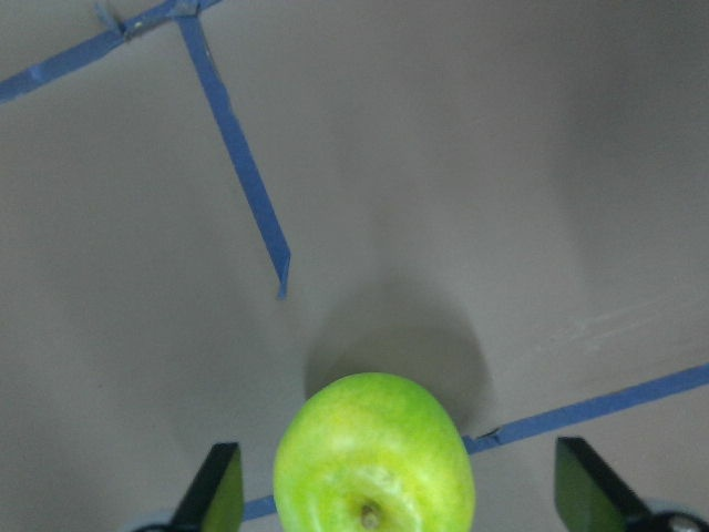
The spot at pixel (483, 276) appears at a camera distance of 23.5 centimetres.
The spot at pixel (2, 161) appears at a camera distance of 24.7 centimetres.
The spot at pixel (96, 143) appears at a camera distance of 24.2 centimetres.
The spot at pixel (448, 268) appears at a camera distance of 23.6 centimetres.
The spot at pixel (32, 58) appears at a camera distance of 23.8 centimetres.
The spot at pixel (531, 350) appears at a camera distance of 23.9 centimetres.
